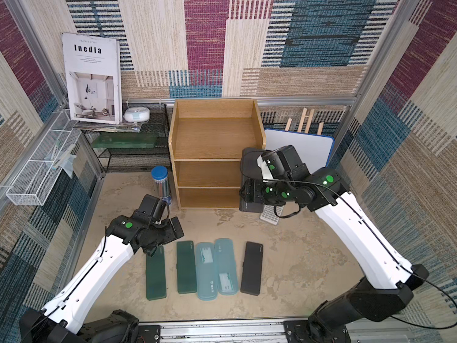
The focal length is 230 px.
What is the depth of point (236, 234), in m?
0.995
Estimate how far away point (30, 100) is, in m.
0.775
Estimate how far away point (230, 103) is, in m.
0.924
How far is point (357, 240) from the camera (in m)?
0.424
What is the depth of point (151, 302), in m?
0.824
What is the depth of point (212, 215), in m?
1.056
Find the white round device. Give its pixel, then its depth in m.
(132, 114), 0.873 m
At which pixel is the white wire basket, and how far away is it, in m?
(30, 187), 0.707 m
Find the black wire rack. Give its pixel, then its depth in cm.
(150, 148), 95.9 cm
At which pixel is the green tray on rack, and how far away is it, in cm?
(104, 140), 100.8 cm
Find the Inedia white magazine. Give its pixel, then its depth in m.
(94, 76), 0.795 m
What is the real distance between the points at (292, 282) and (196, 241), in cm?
40.0
